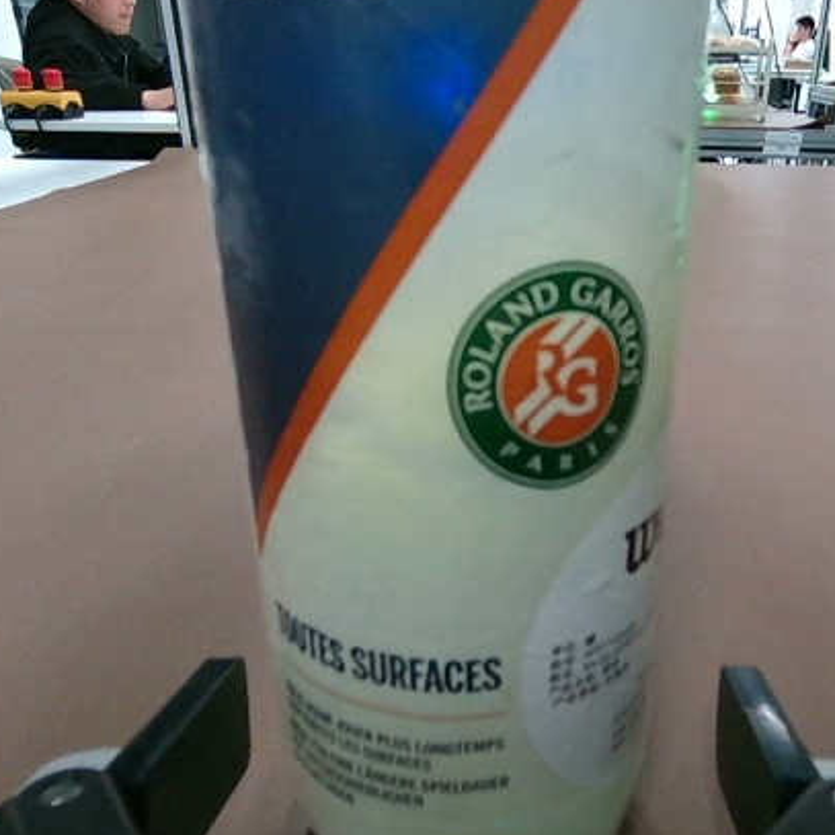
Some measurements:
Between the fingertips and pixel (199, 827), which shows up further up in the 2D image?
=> the fingertips
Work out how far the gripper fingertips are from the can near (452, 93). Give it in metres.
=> ~0.124 metres
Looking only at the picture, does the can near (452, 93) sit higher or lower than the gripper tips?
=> higher
